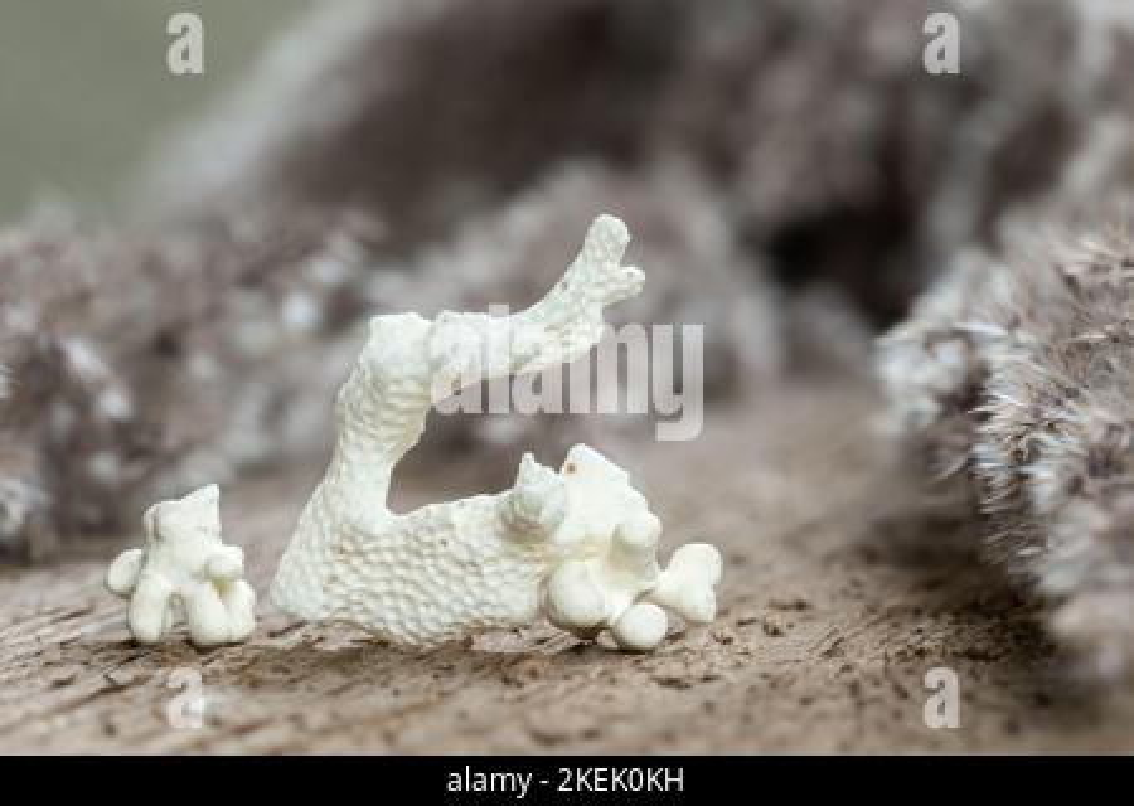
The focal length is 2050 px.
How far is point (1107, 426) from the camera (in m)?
0.21
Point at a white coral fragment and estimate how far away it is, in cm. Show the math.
Pixel: (510, 530)
Edge pixels: (298, 615), (641, 283)
Size in pixels = √((641 − 298)² + (615 − 283)²) = 477 px
True size ≈ 5.2 cm
Distance from the camera = focal length × true size ÷ size in pixels = 2050 × 5.2 ÷ 477 = 22.3 cm
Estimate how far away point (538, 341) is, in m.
0.22
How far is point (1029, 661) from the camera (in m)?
0.22
